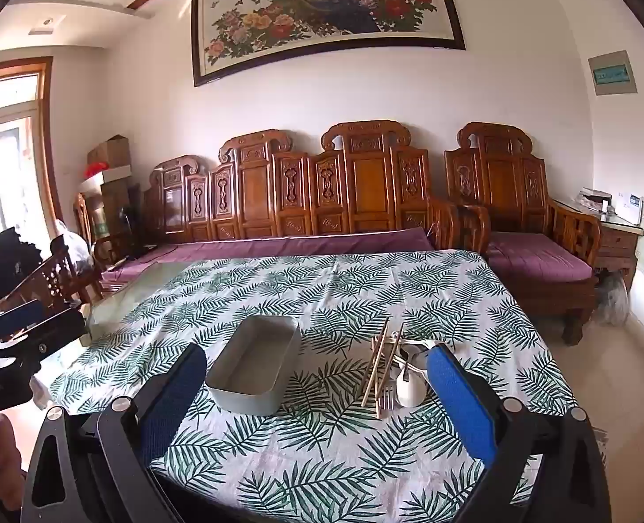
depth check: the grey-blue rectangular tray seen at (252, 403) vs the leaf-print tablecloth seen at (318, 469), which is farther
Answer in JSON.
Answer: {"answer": "grey-blue rectangular tray"}
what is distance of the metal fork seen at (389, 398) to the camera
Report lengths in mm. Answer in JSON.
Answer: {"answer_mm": 379}
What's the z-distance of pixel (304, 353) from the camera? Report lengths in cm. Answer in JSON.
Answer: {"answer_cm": 50.9}
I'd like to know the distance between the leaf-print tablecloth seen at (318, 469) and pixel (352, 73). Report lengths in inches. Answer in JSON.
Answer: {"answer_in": 70.1}
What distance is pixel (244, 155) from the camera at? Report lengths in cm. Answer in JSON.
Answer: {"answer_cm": 163.2}
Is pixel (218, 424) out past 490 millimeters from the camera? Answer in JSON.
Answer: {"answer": false}
